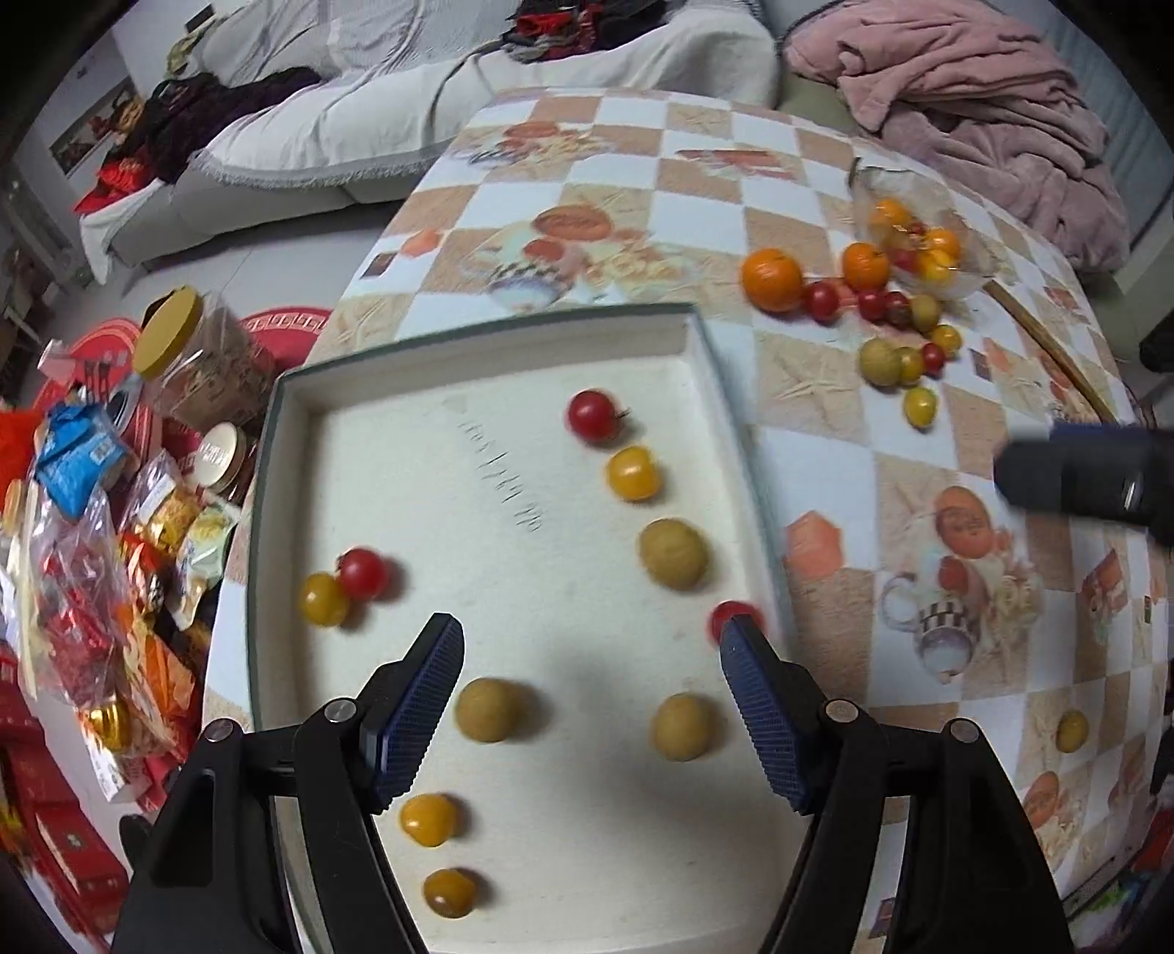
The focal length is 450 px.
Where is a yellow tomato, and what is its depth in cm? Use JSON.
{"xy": [633, 475], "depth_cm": 17.8}
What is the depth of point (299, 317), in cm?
49.7
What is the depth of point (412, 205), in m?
0.279
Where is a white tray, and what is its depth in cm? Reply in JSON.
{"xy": [596, 842], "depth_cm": 14.3}
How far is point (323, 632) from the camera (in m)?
0.172
